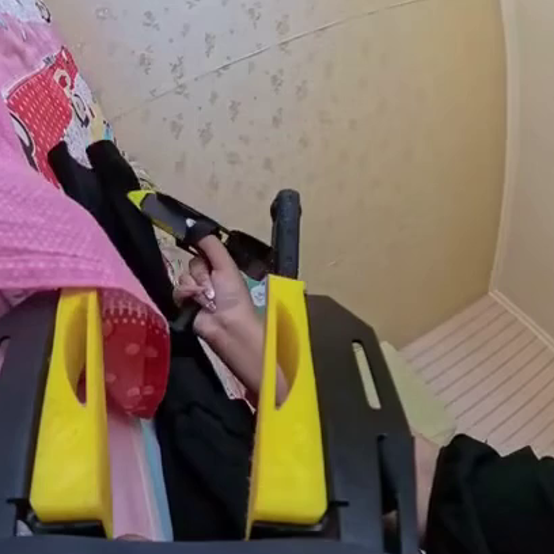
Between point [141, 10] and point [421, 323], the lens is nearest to point [141, 10].
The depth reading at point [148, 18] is 4.0ft.
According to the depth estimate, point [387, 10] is 5.3ft from the camera.
